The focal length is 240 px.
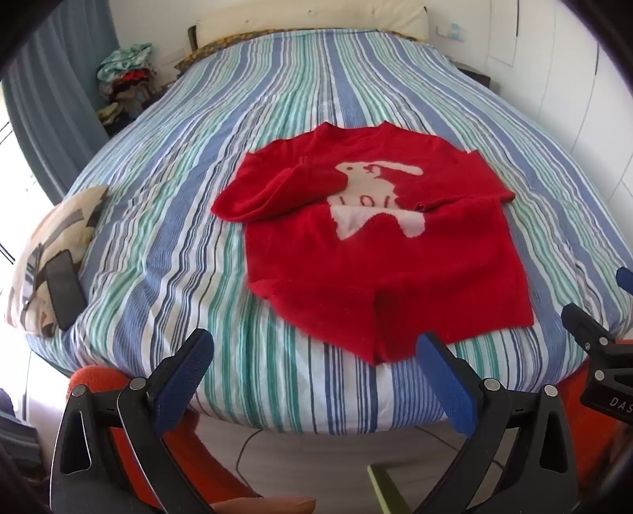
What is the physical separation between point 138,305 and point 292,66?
1.228m

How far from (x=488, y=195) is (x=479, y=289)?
0.179 m

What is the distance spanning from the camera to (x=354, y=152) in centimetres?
40.4

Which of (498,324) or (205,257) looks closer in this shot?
(498,324)

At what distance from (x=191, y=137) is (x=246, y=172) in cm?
34.7

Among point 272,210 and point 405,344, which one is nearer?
point 405,344

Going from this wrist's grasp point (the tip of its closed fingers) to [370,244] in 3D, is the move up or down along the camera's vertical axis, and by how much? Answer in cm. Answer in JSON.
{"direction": "up", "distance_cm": 5.6}

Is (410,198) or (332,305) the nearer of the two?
(332,305)

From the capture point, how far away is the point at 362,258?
0.910ft

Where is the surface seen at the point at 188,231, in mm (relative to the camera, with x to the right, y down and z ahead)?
(-190, -47, 341)

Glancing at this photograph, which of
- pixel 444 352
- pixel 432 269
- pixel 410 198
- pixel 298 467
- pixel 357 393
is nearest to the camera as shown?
pixel 444 352

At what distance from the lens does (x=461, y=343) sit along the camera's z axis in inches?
8.36

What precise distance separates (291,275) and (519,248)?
0.350 metres

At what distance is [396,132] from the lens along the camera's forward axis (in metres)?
0.429

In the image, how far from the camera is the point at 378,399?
0.194 metres

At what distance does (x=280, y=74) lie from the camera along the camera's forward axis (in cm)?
85.9

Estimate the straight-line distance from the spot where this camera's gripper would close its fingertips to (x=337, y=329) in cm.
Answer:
10.3

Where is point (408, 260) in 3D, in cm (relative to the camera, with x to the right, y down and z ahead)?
(11.3, -0.2, 27.0)

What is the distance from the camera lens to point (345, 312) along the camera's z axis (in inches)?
9.29

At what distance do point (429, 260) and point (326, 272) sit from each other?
0.410 ft

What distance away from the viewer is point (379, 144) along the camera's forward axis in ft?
1.356

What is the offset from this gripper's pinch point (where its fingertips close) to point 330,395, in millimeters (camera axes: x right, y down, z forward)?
(17, 87, 70)

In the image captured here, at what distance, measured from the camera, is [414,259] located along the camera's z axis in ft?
0.890

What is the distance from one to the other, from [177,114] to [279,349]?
0.980 metres

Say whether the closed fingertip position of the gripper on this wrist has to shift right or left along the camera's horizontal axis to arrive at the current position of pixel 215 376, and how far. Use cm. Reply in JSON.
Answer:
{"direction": "left", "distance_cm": 9.7}

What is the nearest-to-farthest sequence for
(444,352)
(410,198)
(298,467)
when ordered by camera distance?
(444,352), (410,198), (298,467)

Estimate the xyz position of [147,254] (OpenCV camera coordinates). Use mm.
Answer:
(-259, -13, 322)
